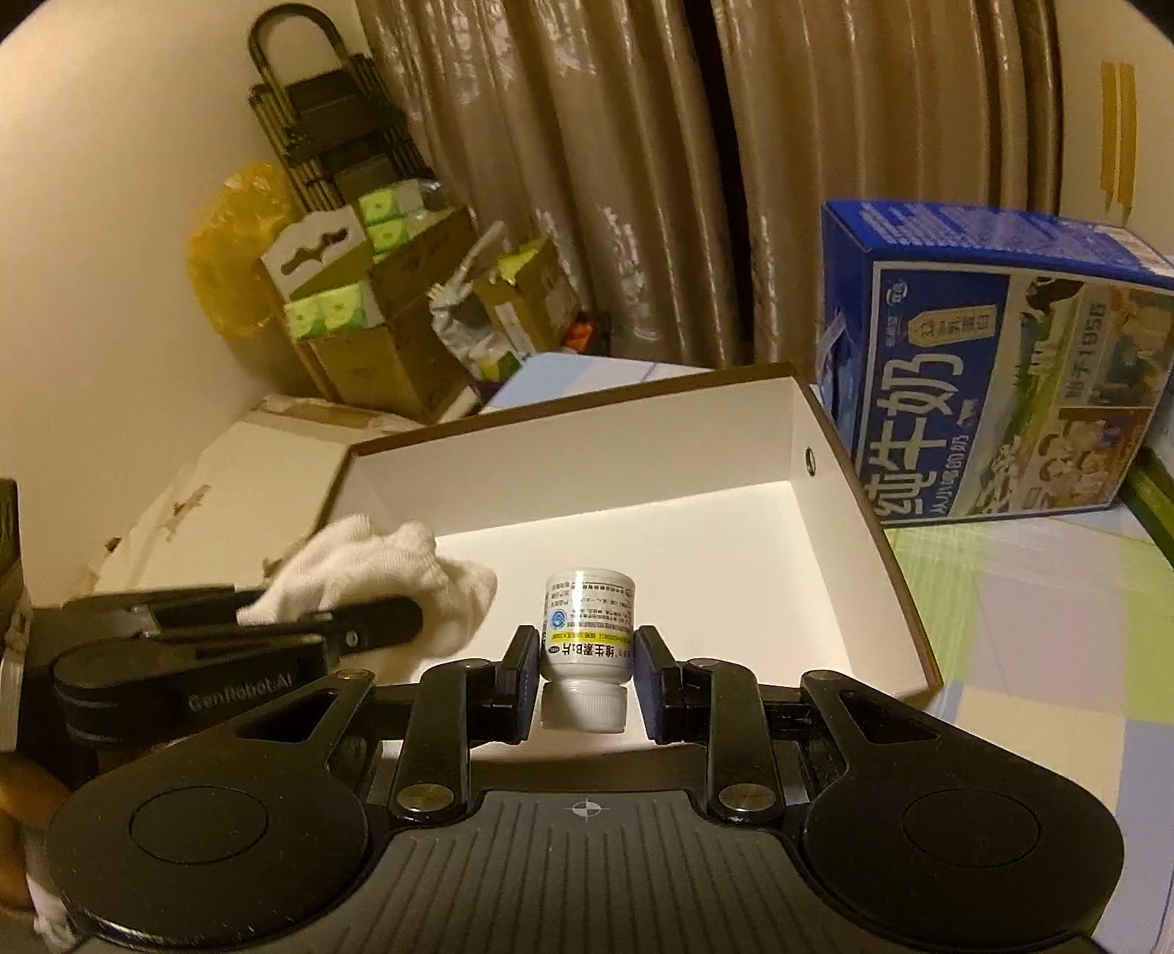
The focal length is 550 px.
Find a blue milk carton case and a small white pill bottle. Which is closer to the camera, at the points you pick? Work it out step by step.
Blue milk carton case: at (991, 381), depth ≈ 26.4 cm
Small white pill bottle: at (588, 624), depth ≈ 13.2 cm
Comparison: 13.2 < 26.4
Closer: small white pill bottle
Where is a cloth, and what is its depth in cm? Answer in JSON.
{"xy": [382, 573], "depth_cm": 19.3}
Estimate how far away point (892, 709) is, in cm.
7.3
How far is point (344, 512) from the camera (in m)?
0.38
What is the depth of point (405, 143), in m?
1.50
